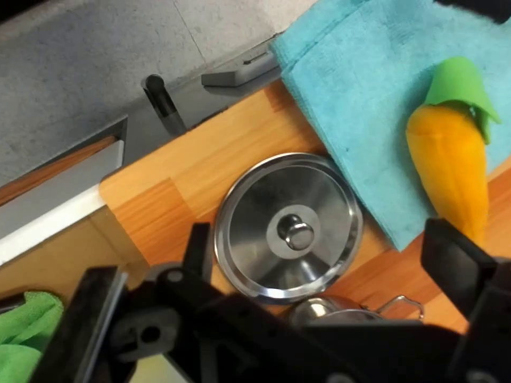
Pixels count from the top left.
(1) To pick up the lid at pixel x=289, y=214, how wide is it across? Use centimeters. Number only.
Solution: 9.3
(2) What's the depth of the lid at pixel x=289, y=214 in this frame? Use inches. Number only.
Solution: 9.4
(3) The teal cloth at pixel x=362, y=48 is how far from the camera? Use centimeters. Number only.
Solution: 20.5
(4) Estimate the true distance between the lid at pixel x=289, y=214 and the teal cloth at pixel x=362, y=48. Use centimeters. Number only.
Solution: 10.2
